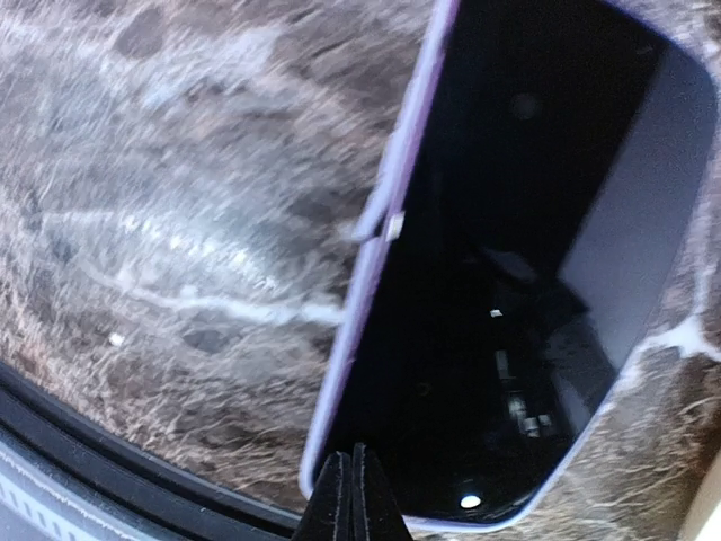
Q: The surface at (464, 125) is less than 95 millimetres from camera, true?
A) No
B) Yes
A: B)
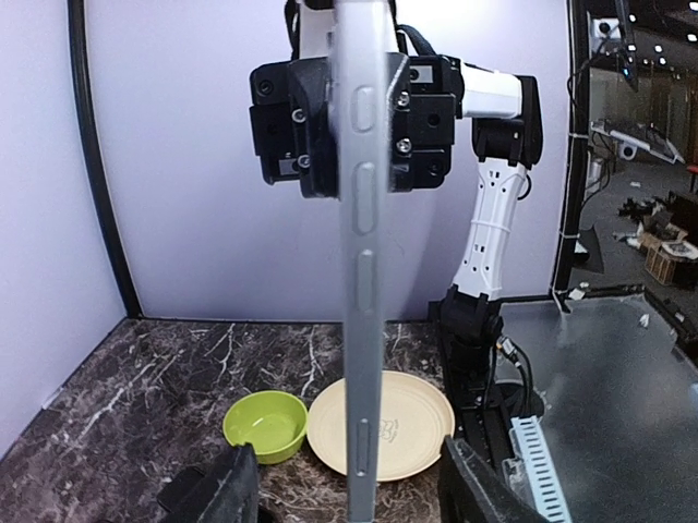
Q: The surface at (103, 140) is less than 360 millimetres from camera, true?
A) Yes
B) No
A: B)
